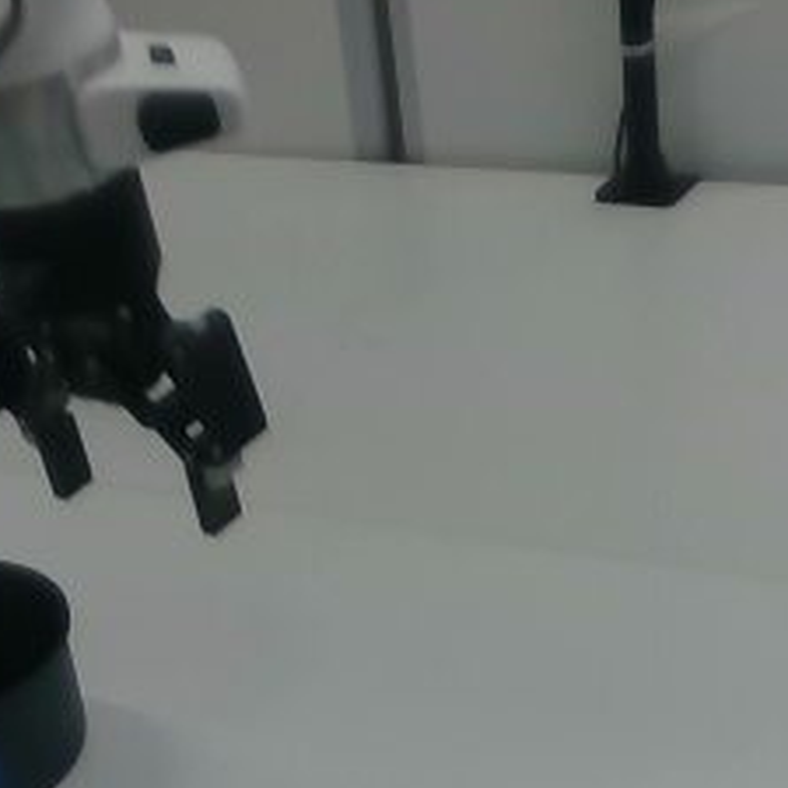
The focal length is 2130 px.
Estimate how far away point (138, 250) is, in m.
0.881
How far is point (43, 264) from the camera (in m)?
0.864
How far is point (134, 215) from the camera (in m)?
0.877
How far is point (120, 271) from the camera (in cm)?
87.6
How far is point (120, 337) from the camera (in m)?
0.896
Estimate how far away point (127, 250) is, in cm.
87.6
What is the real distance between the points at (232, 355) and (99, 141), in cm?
10.7
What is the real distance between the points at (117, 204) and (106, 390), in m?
0.091
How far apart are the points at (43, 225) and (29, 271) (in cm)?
2.2
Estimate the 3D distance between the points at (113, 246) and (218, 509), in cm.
12.7
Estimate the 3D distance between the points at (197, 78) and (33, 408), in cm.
18.8
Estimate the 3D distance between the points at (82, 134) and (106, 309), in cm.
8.2
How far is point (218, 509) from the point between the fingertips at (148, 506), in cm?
5.4
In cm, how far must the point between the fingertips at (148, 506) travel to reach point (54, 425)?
5.8
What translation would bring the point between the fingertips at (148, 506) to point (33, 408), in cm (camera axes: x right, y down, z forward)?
-5.1, -4.4, -1.2
